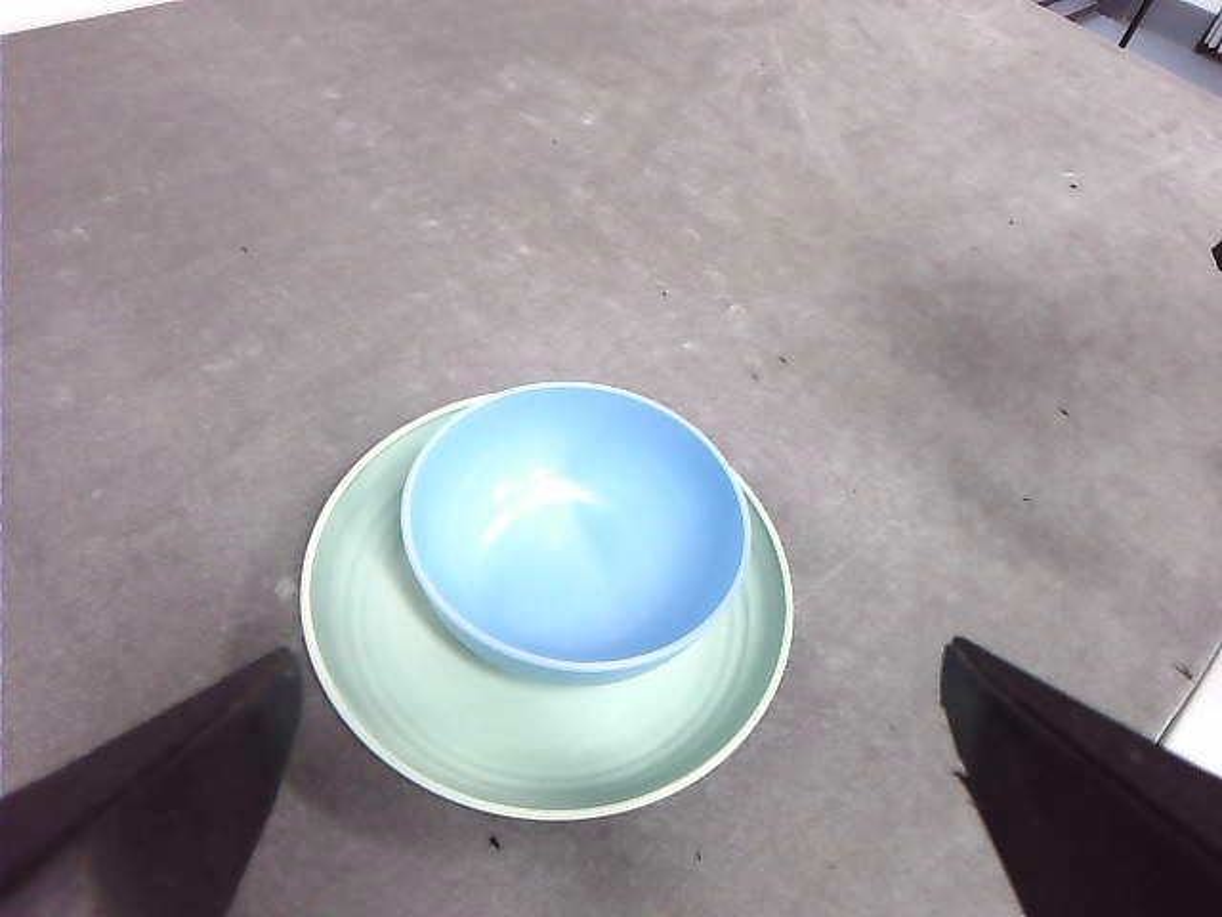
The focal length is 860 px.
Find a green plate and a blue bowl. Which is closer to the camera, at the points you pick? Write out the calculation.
Green plate: pixel (499, 744), depth ≈ 32.0 cm
Blue bowl: pixel (579, 524), depth ≈ 39.7 cm
Comparison: 32.0 < 39.7
Answer: green plate
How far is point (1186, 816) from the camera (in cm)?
7.6
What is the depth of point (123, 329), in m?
0.441
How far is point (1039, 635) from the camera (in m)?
0.405
